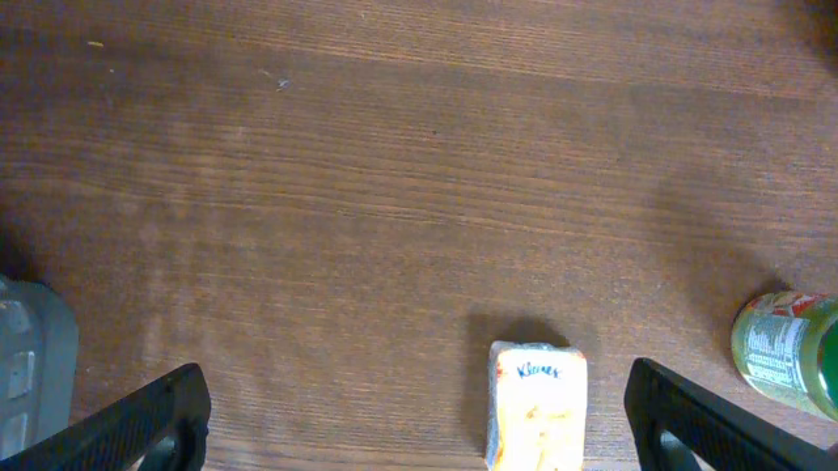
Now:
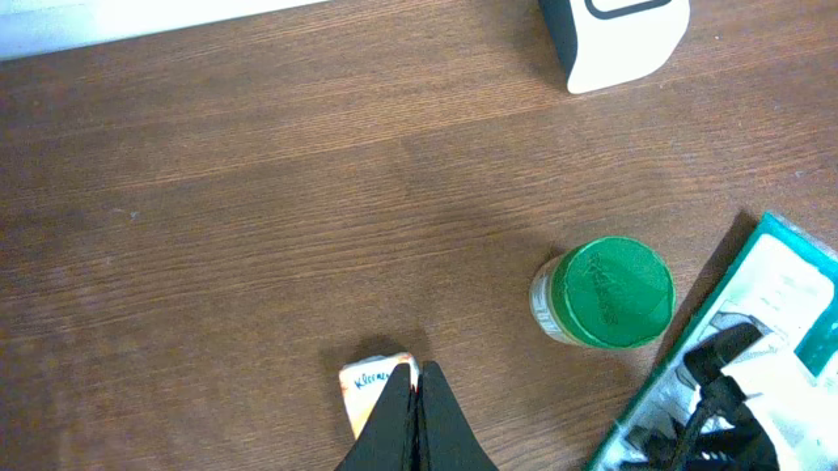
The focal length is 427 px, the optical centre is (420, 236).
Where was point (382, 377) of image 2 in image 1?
[548, 371]
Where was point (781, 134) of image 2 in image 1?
out of view
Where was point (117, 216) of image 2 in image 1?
[261, 79]
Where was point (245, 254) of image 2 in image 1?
[406, 173]
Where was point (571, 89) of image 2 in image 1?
out of view
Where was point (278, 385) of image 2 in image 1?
[410, 339]
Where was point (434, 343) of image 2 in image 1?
[603, 345]
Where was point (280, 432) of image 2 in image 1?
[400, 393]
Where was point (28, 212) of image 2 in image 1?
[156, 43]
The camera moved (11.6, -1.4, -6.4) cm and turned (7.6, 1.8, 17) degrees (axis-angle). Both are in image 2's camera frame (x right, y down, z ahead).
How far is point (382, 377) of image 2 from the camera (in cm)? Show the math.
In image 1: (548, 371)
Lens distortion: small
With the camera's turn undone = (548, 371) rotated by (-7.6, -1.8, -17) degrees = (583, 390)
Parallax in x = 583 - 382 = 201 px
Pixels from centre = 583 - 420 = 163 px
Depth = (focal length * move right - pixels from centre * move ahead) / parallax = (427 * 11.6 - 163 * (-6.4)) / 201 = (4953.2 - (-1043.2)) / 201 = 5996.4 / 201 = 29.8 cm
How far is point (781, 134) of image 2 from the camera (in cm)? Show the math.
In image 1: out of view, so can't triangulate
Estimated depth ≈ 35.8 cm
